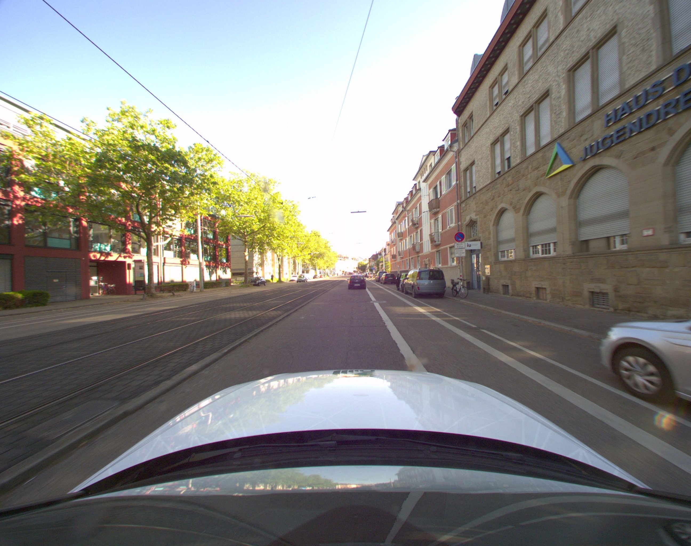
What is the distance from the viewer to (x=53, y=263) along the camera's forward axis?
17632 millimetres

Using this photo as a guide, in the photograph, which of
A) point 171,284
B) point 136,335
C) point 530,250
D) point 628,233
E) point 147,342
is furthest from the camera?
point 171,284

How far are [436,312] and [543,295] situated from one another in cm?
544

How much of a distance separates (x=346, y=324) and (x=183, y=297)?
18516 mm

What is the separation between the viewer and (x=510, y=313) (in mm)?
9084

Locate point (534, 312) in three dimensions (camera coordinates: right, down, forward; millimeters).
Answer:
(6383, 1391, 8982)

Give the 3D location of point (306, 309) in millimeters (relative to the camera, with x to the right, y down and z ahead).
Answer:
(-1856, 1608, 10983)

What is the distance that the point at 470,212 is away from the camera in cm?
1772

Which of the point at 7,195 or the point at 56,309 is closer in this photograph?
the point at 56,309

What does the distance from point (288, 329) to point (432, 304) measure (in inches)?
298

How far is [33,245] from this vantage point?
16.8 meters

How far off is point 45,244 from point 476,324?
26.4 meters

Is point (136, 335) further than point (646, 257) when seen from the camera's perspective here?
No

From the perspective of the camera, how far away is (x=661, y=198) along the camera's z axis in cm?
674

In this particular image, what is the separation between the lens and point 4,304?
15.0 m

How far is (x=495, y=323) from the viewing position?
762 centimetres

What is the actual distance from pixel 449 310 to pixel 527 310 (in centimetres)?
267

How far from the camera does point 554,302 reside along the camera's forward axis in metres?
10.5

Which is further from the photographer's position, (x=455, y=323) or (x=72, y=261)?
(x=72, y=261)

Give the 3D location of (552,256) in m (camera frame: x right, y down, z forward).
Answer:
(8.16, -0.60, 10.43)

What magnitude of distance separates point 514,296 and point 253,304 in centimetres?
1296

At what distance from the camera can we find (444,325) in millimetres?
7479

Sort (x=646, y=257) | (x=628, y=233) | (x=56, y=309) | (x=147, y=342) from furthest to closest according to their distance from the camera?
(x=56, y=309) → (x=628, y=233) → (x=646, y=257) → (x=147, y=342)
